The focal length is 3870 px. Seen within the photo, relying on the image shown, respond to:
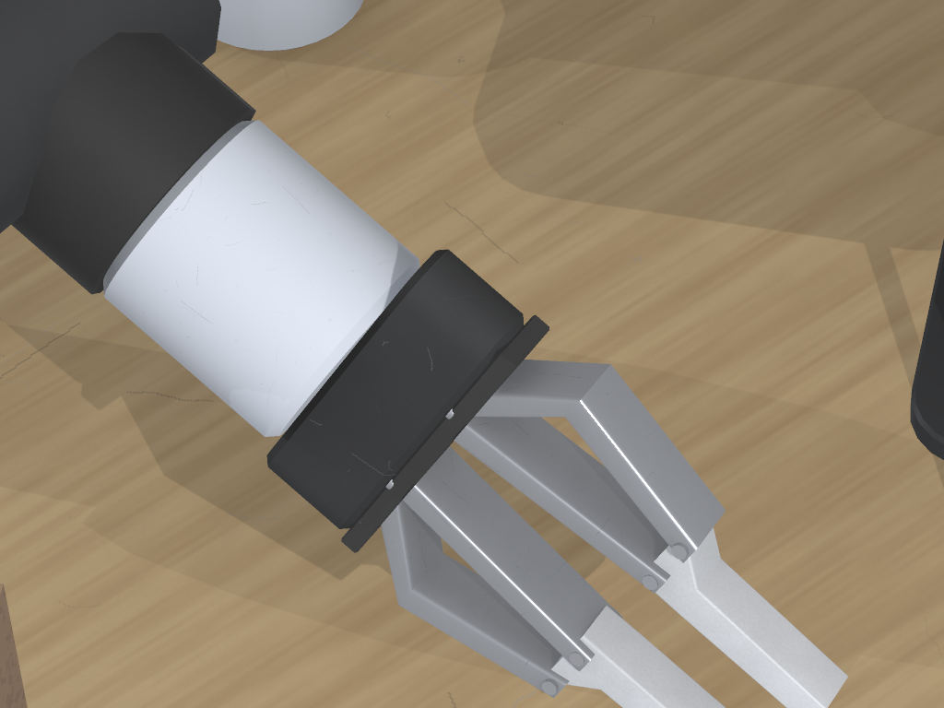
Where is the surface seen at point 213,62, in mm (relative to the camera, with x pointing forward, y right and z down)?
(1503, -100, -113)

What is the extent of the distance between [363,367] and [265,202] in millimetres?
53

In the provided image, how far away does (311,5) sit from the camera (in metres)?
1.488

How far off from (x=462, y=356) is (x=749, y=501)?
1.052 ft

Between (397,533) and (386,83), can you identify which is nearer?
(397,533)

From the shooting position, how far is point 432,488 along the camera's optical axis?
108.1 centimetres

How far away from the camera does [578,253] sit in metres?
1.429

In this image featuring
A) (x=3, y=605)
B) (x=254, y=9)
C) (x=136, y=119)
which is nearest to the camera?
(x=136, y=119)

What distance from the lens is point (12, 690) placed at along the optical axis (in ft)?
3.951

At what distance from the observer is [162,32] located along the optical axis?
42.20 inches

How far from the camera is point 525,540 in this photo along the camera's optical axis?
3.580ft

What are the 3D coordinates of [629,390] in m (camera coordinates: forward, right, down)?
(1.055, 0.043, 0.010)

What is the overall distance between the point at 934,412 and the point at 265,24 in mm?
570

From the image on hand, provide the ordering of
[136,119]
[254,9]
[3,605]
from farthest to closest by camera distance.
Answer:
[254,9]
[3,605]
[136,119]

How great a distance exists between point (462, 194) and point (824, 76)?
151 millimetres

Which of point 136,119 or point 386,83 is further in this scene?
point 386,83

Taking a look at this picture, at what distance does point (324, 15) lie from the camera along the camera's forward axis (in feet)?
4.908

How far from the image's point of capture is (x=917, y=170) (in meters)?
1.453

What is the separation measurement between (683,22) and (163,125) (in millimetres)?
494

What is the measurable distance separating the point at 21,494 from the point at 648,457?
37.4 cm

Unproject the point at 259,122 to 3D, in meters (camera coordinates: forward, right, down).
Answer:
(1.076, -0.059, -0.064)

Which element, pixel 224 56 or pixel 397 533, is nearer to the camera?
pixel 397 533

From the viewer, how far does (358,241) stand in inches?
41.72
